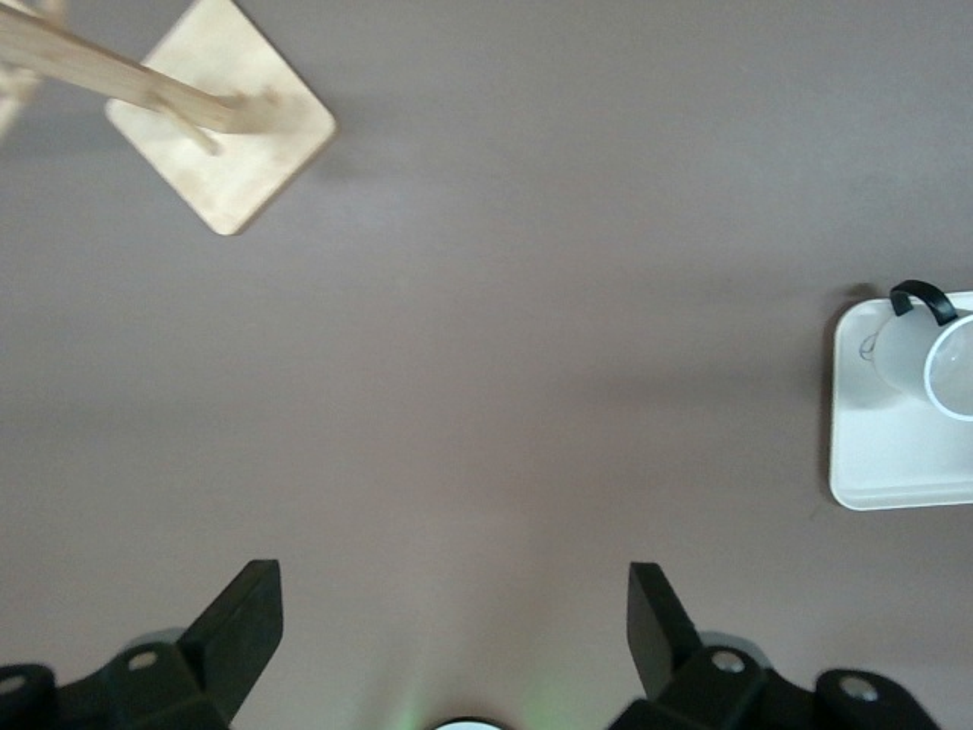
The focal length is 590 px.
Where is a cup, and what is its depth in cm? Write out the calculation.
Position in the image: (923, 345)
Edges: (922, 282), (922, 399)
Size in pixels = 399 - 282 = 117 px
True size ~ 10.2 cm
Distance = focal length * true size / size in pixels = 590 * 10.2 / 117 = 51.4 cm
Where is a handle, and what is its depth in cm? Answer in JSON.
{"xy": [931, 295], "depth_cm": 50.2}
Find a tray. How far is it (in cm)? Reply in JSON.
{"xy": [900, 455], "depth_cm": 60.2}
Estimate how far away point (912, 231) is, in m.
0.554
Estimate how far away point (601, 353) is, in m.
0.592
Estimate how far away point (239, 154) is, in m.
0.553
